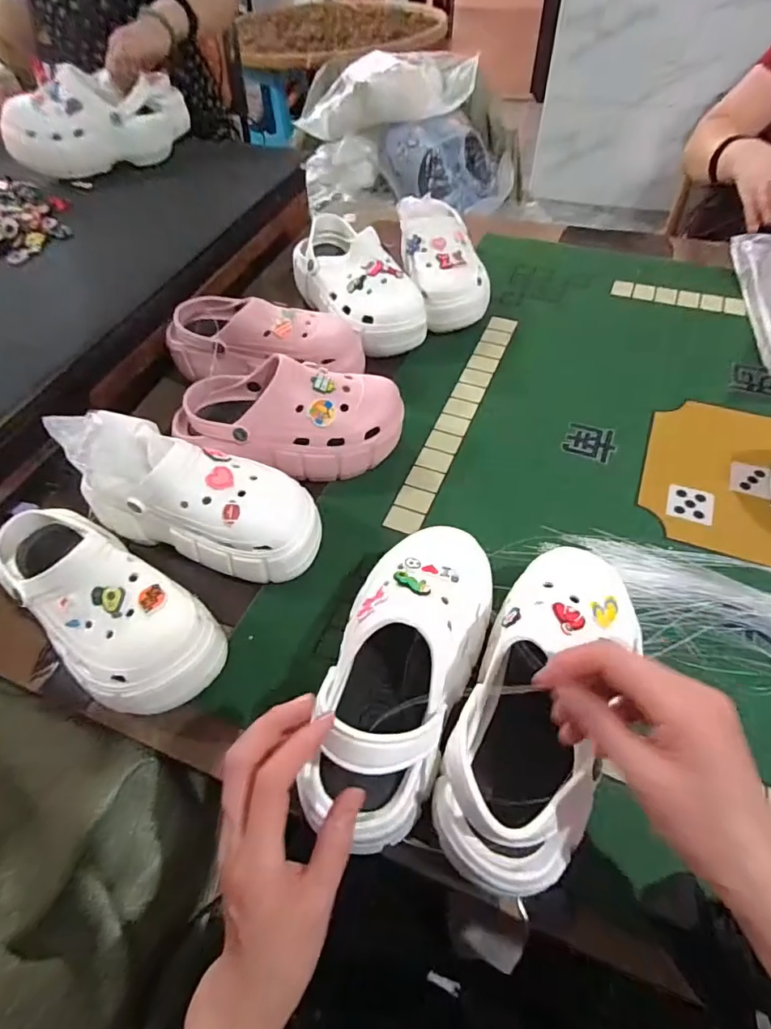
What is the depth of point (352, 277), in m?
0.670
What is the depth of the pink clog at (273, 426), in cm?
56.6
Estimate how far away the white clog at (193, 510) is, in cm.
50.5
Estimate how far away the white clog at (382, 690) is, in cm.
37.9
